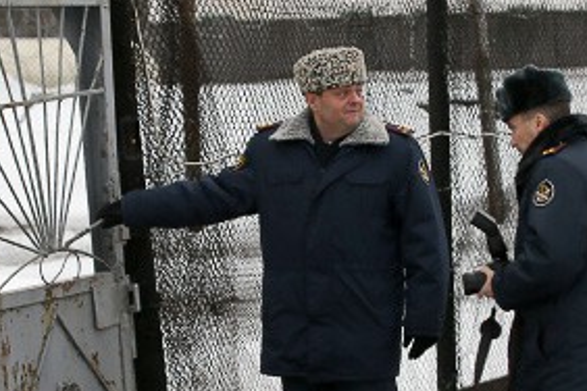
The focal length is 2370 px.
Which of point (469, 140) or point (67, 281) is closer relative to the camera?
point (67, 281)

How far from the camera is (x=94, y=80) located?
27.7 feet

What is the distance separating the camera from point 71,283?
812 cm

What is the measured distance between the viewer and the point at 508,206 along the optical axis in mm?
11697

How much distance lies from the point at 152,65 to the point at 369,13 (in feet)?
6.01

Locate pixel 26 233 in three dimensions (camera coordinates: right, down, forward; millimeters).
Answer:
(-913, 132, 8137)

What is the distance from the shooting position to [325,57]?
25.8 ft

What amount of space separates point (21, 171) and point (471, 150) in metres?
3.73

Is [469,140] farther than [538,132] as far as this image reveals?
Yes

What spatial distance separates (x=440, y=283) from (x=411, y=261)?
125 millimetres

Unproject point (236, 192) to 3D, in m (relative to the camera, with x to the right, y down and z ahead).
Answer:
(-0.19, -0.01, 8.07)

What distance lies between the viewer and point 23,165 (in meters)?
8.21

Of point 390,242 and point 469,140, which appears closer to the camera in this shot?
point 390,242

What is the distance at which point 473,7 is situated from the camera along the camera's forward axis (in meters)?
11.4

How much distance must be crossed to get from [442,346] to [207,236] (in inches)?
81.7

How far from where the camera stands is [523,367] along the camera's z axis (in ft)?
24.7

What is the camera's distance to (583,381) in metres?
7.38

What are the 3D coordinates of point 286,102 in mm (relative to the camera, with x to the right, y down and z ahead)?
(-30, -385, 9862)

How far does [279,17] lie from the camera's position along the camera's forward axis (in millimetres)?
9756

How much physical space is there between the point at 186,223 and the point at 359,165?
0.63 m

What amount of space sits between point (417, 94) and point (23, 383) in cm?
363
